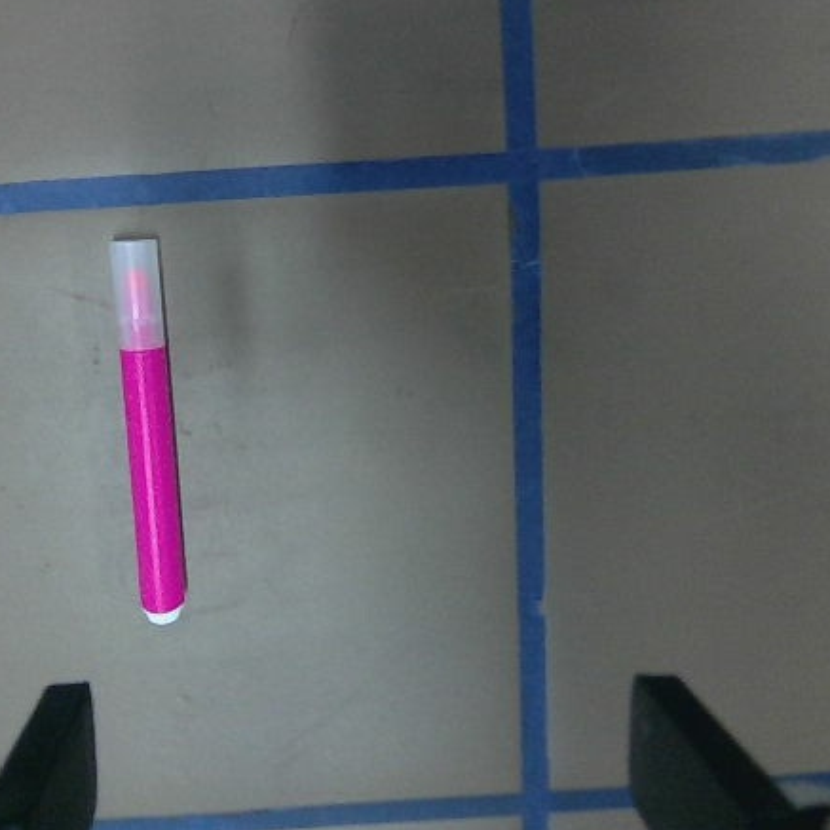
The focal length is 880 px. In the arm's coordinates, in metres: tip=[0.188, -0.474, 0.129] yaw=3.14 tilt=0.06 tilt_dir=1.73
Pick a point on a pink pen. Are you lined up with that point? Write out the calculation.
Pink pen: pixel (152, 433)
Where the gripper would land: (322, 474)
Error right in the picture ≈ -0.057 m
Error up in the picture ≈ 0.018 m
Picture right, in the arm's axes = (cos(yaw), sin(yaw)) = (cos(3.14), sin(3.14)) = (-1.000, 0.002)
Picture up, in the arm's axes = (-sin(yaw), cos(yaw)) = (-0.002, -1.000)
Move = error right * picture right + error up * picture up = -0.057 * (-1.000, 0.002) + 0.018 * (-0.002, -1.000) = (0.057, -0.018) m
Goal = tip + move = (0.188, -0.474) + (0.057, -0.018) = (0.245, -0.492) m
Length of the move = sqrt(0.057^2 + (-0.018)^2) = 0.060 m
Lined up (within 0.02 m)? 0.060 >= 0.02, so no
